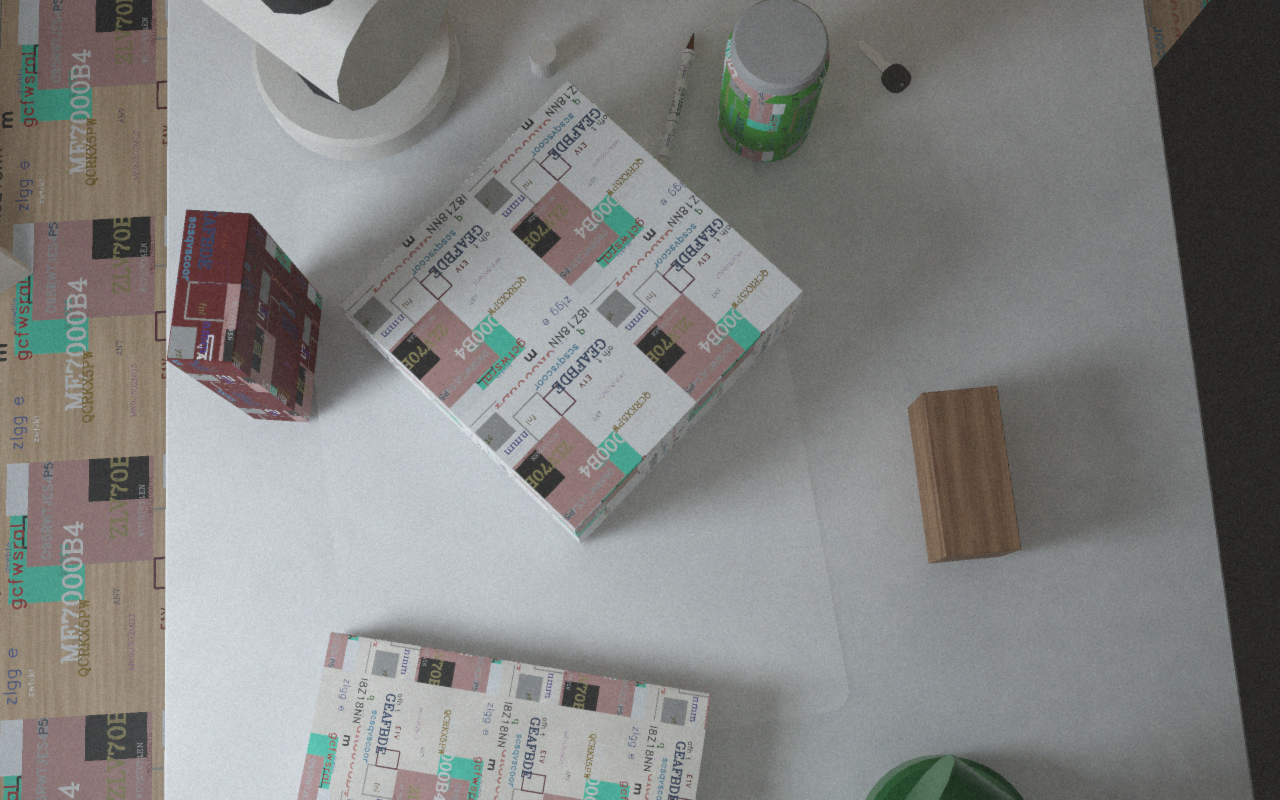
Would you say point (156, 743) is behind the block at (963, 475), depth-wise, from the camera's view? Yes
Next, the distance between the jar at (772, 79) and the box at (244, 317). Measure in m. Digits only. 0.344
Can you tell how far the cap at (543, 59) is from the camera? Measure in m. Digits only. 0.983
